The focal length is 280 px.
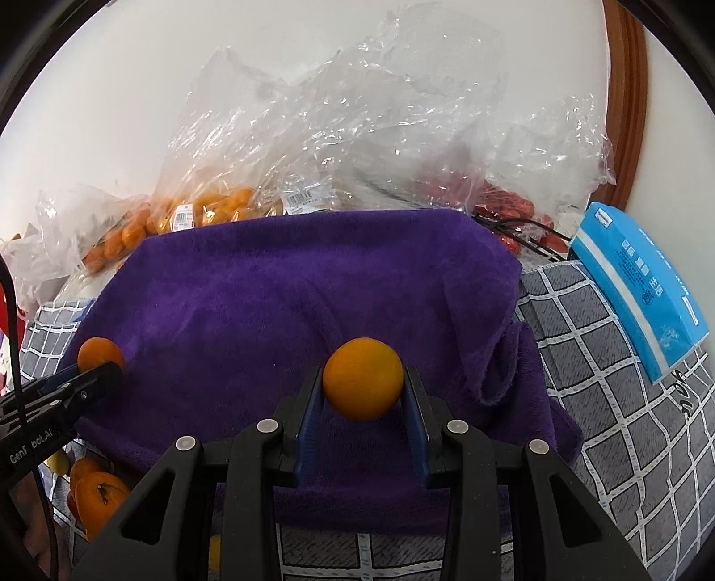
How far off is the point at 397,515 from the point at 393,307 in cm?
12.7

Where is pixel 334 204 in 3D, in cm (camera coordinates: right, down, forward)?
(-2.5, -8.7, 22.8)

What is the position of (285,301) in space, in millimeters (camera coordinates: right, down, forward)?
(-55, -2, 193)

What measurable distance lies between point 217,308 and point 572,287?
28.4cm

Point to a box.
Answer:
(639, 291)

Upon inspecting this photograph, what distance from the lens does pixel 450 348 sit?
15.5cm

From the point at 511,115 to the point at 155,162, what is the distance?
528mm

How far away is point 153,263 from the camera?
0.708 feet

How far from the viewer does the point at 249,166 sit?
262mm

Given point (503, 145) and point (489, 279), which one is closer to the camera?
point (489, 279)

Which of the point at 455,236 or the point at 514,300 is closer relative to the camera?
the point at 514,300

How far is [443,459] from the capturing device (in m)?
0.067

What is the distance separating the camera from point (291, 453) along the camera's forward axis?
68 mm

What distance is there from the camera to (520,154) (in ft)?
0.829

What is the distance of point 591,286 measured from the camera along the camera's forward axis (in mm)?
168

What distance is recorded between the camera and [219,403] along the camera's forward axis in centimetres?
13.8

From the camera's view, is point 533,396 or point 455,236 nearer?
point 533,396

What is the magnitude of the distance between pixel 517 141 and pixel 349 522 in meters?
0.397
